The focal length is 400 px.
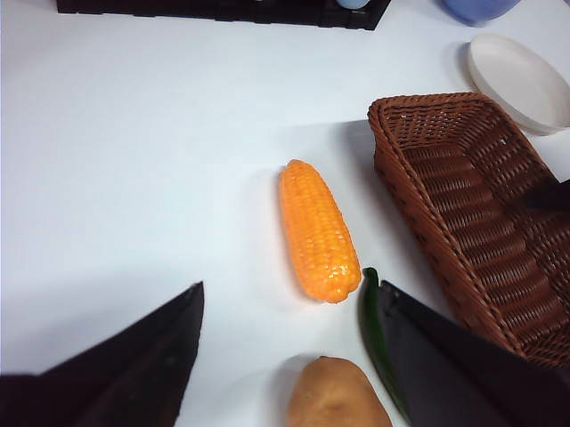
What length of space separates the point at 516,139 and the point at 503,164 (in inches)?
1.12

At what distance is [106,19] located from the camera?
42.6 centimetres

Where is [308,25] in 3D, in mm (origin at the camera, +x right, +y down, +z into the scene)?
(22, -254, 544)

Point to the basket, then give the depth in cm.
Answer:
[473,232], 41.4 cm

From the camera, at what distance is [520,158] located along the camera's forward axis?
425mm

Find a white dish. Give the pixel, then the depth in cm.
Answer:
[522, 79], 65.6 cm

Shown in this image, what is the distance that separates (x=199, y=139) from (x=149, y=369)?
0.317 m

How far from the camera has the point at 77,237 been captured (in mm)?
301

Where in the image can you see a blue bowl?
[480,8]

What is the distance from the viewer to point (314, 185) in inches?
13.72

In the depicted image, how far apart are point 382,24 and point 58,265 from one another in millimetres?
548

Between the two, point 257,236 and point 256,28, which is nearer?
point 257,236

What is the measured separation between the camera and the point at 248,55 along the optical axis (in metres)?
0.471

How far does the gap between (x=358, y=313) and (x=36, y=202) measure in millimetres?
268

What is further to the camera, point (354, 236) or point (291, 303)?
point (354, 236)

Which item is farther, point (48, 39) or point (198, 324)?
point (48, 39)

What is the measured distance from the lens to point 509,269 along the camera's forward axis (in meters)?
0.400

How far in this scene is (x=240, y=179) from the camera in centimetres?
37.7

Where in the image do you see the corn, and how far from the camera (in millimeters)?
(316, 232), 318 millimeters

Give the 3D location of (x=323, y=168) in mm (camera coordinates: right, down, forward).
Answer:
(33, -47, 418)

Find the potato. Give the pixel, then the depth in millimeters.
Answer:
[339,396], 240 millimeters

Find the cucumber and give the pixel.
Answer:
[378, 342]

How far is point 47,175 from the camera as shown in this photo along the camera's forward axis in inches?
12.51
